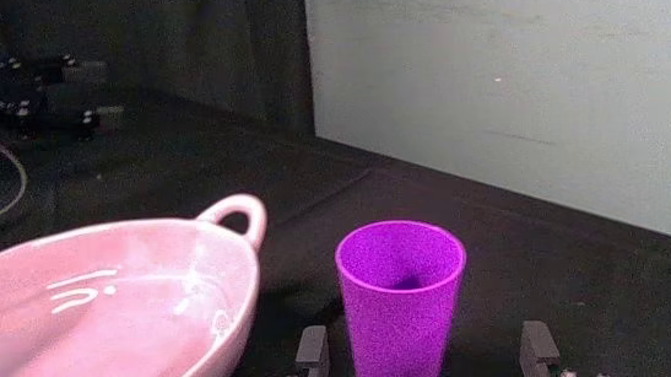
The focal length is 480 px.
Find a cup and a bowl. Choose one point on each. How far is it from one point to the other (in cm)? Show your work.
Cup: at (399, 265), depth ≈ 28.0 cm
Bowl: at (126, 317), depth ≈ 28.9 cm
Offset across the image ≈ 16.8 cm
Depth offset = 28.9 − 28.0 = 0.9 cm
Straight-line distance = √(offset across the image² + depth offset²) = √(16.8² + 0.9²) = 16.8 cm
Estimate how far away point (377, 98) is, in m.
0.936
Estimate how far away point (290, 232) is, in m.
0.416
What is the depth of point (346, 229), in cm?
42.2
